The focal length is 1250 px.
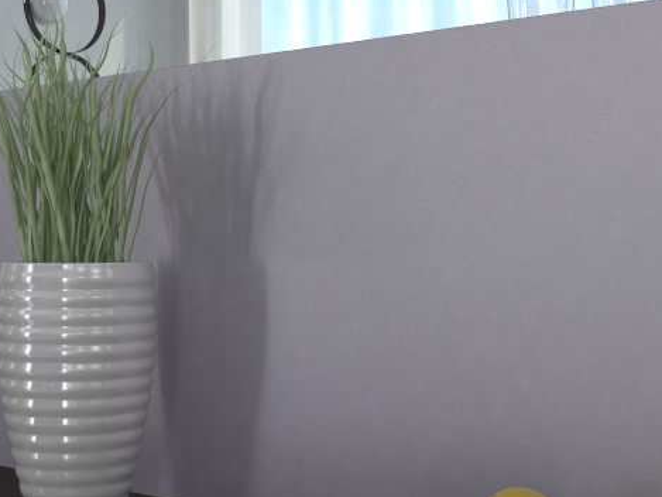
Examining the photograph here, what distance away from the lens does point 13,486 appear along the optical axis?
4.49 feet

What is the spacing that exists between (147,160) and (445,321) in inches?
16.4

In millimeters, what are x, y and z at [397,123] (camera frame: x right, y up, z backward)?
(58, 110, -1097)

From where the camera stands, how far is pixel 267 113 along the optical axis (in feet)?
3.95

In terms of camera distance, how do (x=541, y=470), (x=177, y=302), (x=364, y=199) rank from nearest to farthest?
(x=541, y=470) < (x=364, y=199) < (x=177, y=302)

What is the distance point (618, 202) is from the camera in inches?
37.6

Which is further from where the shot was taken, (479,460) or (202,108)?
(202,108)

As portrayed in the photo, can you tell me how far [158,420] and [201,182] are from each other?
25 centimetres

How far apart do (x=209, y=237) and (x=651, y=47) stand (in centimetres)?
50

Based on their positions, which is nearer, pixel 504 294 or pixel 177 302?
pixel 504 294

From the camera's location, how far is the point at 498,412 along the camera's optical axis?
40.6 inches

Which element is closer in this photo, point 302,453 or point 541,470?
point 541,470

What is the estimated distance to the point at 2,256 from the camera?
1.50m

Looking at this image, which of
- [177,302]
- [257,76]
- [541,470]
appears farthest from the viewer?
[177,302]

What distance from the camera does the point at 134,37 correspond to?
5.67 m

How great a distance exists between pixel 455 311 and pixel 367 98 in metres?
0.21

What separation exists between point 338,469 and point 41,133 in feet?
1.33

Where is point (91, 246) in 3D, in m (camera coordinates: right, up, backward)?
(-0.22, 0.00, -1.14)

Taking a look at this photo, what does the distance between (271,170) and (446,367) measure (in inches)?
10.7

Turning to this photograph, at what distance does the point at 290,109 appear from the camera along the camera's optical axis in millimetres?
1182

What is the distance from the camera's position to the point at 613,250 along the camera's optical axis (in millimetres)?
959

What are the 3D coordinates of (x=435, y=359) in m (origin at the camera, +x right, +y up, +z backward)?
(0.09, -0.09, -1.07)

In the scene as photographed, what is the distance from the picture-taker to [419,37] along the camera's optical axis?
1.08m
